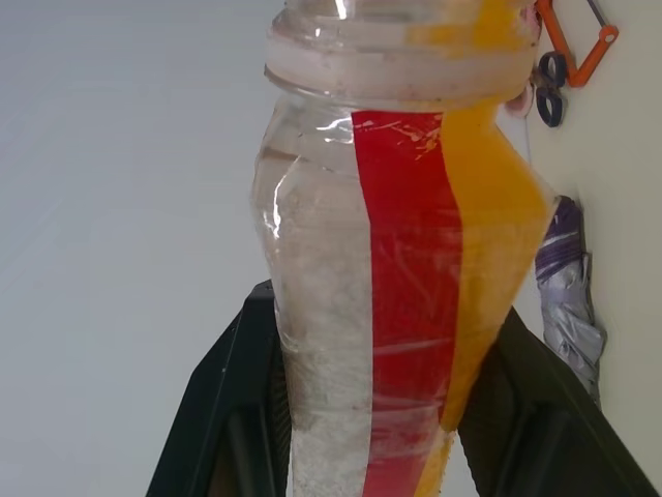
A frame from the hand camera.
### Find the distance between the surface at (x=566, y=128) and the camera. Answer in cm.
Close to 47.5 centimeters.

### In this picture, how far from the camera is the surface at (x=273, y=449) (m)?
The camera is 0.067 meters from the surface at (x=273, y=449).

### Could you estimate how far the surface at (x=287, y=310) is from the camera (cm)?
Close to 6.6 centimeters.

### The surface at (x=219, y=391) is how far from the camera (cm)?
I'd say 6.1 centimeters.

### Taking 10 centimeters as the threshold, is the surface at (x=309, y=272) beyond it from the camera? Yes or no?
no

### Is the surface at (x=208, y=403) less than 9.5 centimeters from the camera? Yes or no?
yes

